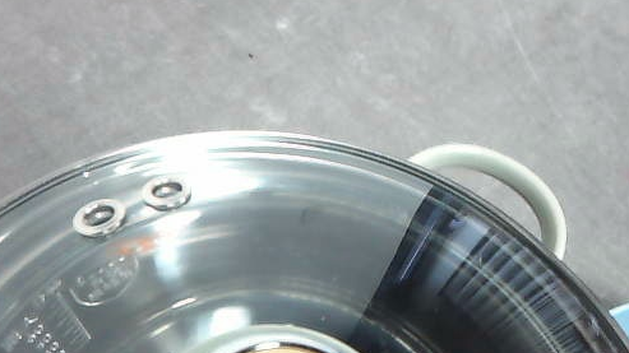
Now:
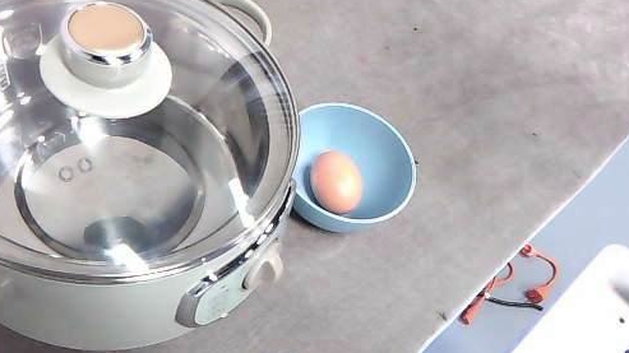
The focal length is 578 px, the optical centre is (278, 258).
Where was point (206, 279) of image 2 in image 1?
out of view
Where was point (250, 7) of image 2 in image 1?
[511, 170]
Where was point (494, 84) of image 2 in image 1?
out of view
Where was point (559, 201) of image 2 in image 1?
out of view
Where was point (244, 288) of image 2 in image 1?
out of view
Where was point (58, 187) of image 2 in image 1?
out of view
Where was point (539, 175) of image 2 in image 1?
out of view
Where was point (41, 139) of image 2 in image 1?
out of view
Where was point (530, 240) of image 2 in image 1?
out of view
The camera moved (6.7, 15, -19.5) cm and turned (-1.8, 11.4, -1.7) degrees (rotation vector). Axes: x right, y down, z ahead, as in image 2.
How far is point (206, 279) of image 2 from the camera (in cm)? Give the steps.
In image 1: out of view, so can't triangulate
Depth by eye ~ 34.8 cm
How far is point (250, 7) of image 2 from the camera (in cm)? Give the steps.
In image 1: (511, 170)
Lens distortion: small
Corrected for the turn = (511, 170) rotated by (1.8, -11.4, 1.7) degrees = (389, 162)
Shift in y = 162 - 7 = 155 px
Pixels from centre = 162 - 258 = -96 px
Depth = (focal length * move down - pixels from centre * move ahead) / shift = (578 * 15 - (-96) * (-19.5)) / 155 = (8670 - 1872) / 155 = 6798 / 155 = 43.9 cm
